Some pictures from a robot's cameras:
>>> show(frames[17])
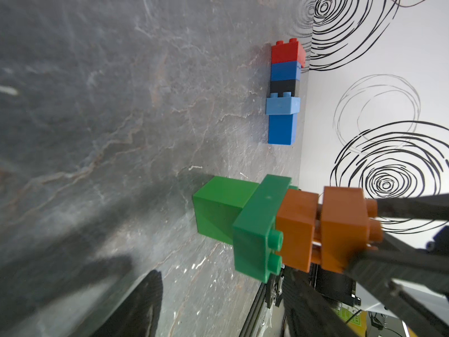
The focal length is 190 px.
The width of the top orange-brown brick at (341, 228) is 2.7cm.
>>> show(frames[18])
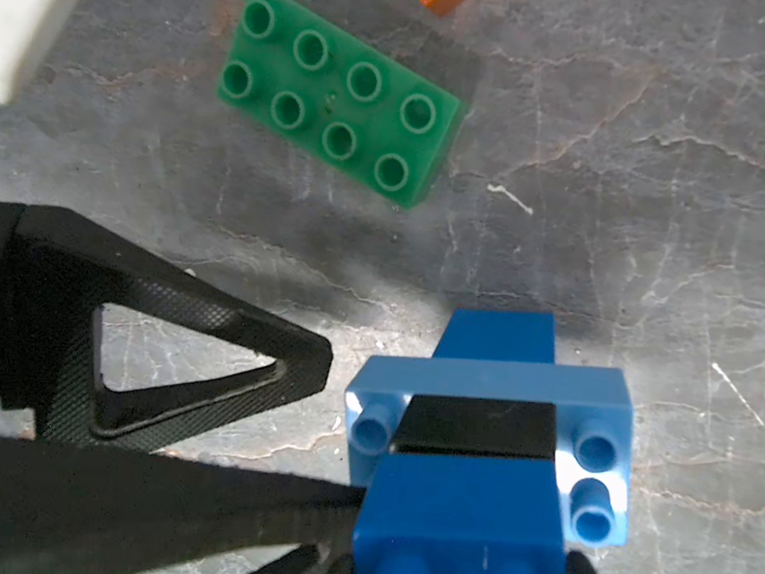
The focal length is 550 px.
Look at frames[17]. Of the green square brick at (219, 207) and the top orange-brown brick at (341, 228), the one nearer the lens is the top orange-brown brick.
